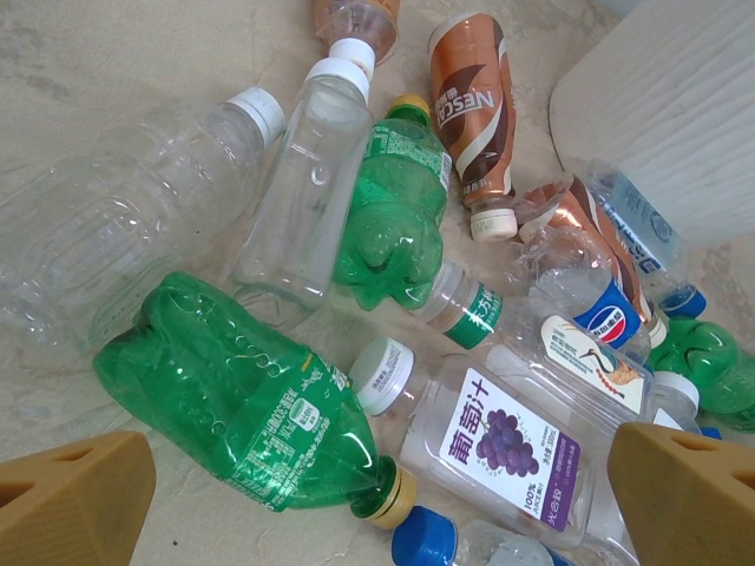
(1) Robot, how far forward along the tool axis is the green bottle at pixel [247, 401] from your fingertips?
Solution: Roughly 83 millimetres
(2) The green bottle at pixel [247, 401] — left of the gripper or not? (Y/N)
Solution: Y
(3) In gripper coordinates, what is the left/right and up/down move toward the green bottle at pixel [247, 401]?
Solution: Left by 55 millimetres, then down by 60 millimetres
